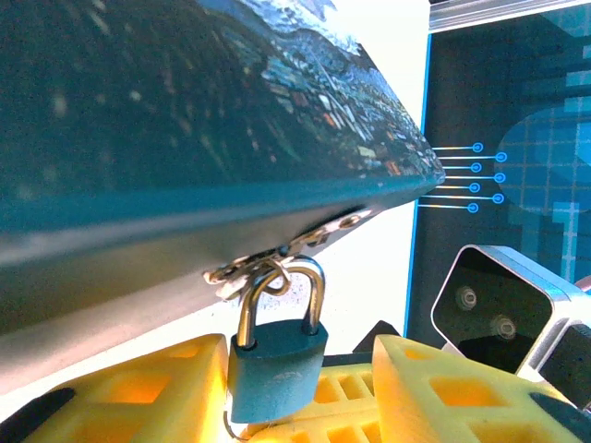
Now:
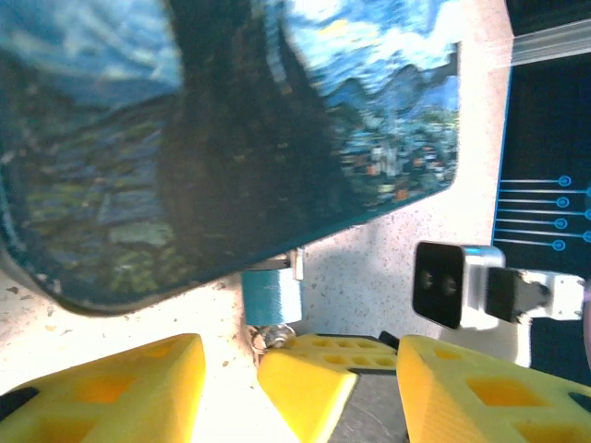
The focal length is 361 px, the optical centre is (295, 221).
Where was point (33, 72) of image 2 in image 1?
out of view
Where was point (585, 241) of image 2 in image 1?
[495, 202]
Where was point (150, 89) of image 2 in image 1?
out of view
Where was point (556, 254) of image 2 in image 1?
[471, 216]
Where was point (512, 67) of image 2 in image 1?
[431, 35]
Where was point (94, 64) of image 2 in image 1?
out of view
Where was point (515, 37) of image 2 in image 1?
[432, 4]
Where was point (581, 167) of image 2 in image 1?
[491, 134]
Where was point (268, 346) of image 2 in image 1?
hidden
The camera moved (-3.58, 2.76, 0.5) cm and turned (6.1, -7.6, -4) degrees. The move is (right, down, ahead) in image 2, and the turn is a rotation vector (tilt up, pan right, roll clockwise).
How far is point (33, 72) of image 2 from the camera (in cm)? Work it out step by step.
Same point in image 1: out of view, so can't triangulate
Depth by eye ≈ 4.0 cm
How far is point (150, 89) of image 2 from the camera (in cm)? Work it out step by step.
Same point in image 1: out of view, so can't triangulate
Depth by eye ≈ 5.0 cm
